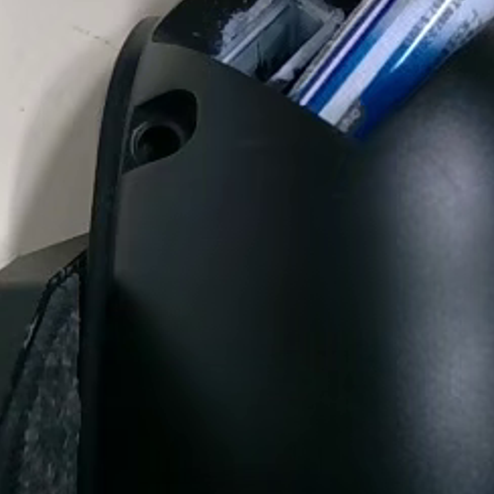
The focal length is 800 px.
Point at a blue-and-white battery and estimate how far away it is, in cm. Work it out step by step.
Position in the image: (403, 29)
Edges: (363, 0), (430, 73)
Apparent span = √((430 − 363)² + (73 − 0)²) = 99 px
Actual span ≈ 1.1 cm
Distance = focal length × actual span / apparent span = 800 × 1.1 / 99 = 8.9 cm
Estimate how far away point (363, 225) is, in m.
0.079
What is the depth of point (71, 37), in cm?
12.0
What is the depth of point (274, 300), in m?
0.076
